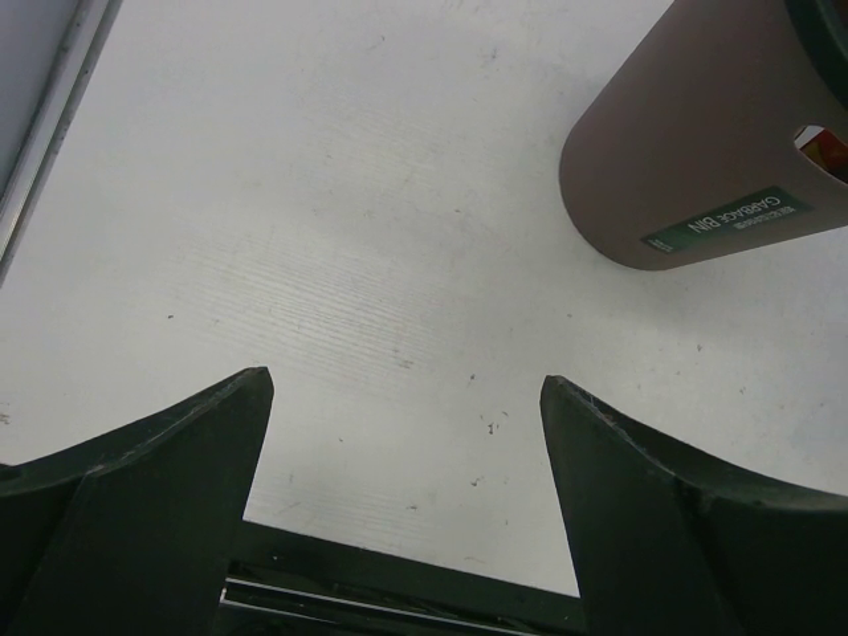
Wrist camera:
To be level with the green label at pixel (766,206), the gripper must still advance 148mm.
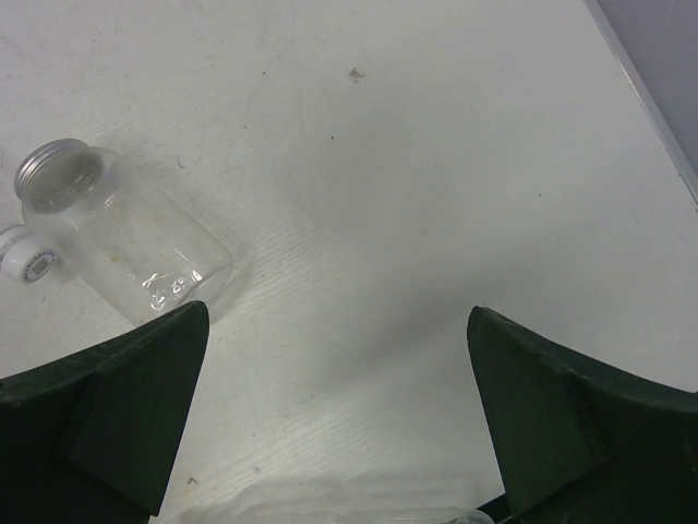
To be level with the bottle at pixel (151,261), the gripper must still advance 110mm.
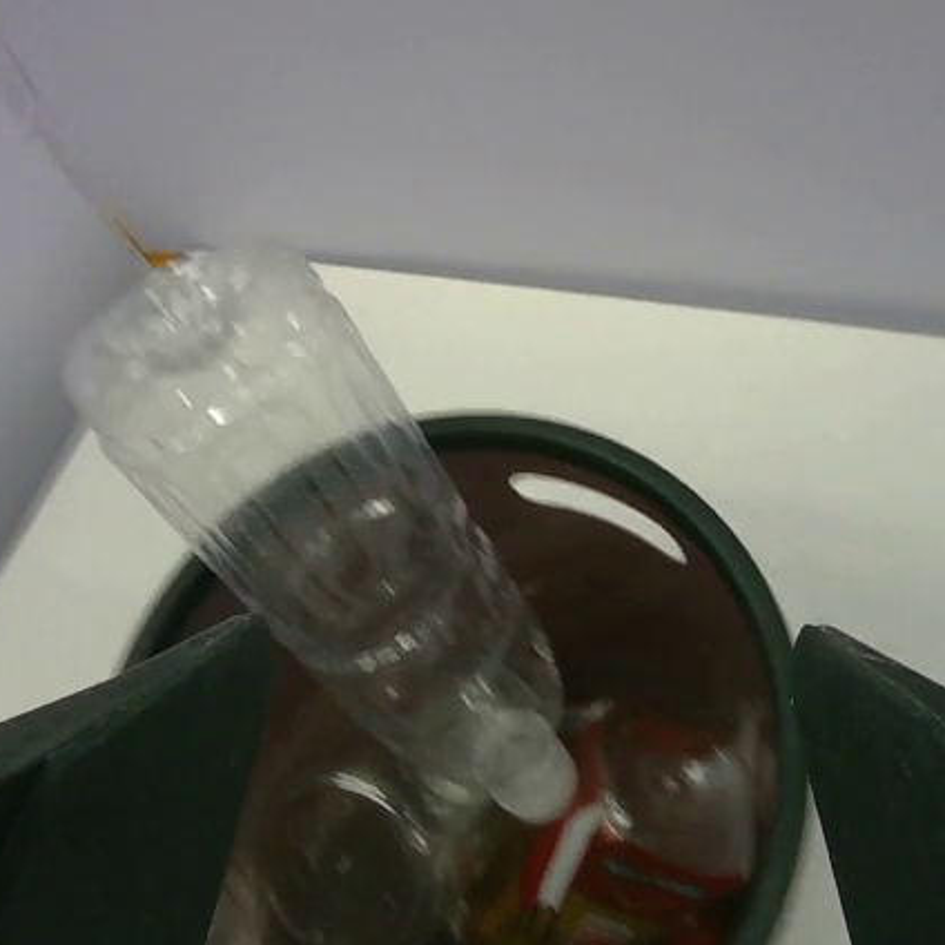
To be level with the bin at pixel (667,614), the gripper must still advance 79mm.
